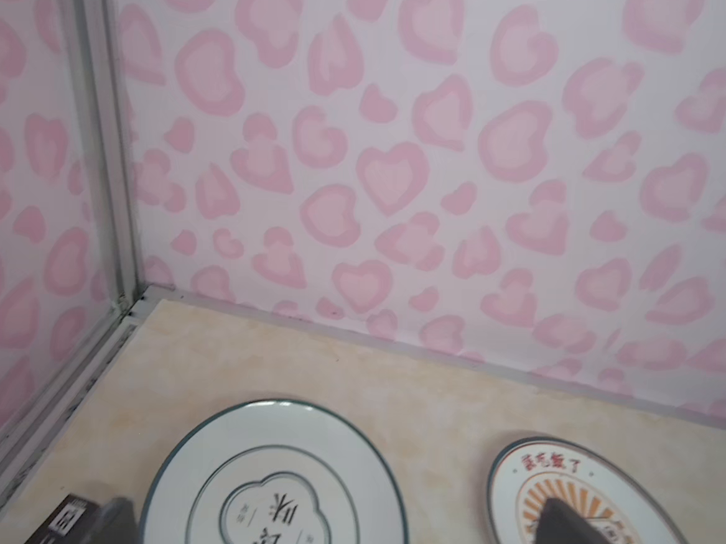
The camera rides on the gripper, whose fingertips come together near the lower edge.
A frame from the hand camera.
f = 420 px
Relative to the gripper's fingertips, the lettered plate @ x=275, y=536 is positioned 0.04 meters to the left, 0.22 meters down and 0.15 meters forward.
